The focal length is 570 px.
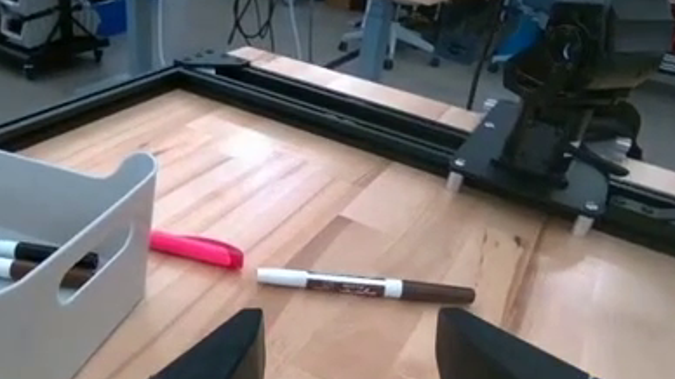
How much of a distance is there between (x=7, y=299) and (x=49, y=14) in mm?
3027

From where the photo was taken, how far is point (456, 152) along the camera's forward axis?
50.4 centimetres

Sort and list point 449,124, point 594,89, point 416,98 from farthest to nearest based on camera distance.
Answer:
point 416,98
point 449,124
point 594,89

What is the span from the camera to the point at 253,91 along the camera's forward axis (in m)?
0.587

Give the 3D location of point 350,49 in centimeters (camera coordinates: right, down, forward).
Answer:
(6.5, -76.9, 321.6)

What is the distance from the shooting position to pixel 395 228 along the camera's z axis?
1.396ft

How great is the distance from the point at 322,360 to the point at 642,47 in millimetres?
316

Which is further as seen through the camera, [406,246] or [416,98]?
[416,98]

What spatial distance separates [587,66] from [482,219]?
0.435 ft

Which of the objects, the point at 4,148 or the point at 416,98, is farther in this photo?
the point at 416,98

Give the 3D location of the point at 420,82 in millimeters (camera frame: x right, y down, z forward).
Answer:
(429, -556, 3066)

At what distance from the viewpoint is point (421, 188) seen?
0.488m

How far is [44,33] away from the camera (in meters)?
2.769

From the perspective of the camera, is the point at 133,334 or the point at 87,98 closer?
the point at 133,334

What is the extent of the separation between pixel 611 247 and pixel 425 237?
0.151 m

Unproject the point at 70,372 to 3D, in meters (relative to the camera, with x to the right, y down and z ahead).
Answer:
(-0.128, 0.088, 0.254)

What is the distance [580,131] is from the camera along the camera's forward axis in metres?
0.465

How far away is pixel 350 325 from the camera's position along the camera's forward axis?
1.065ft

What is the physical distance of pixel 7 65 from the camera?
2.843m

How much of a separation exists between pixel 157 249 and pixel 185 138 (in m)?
0.175

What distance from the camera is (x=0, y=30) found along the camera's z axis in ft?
9.253

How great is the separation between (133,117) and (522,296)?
1.236ft

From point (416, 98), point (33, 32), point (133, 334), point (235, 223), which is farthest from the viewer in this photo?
point (33, 32)
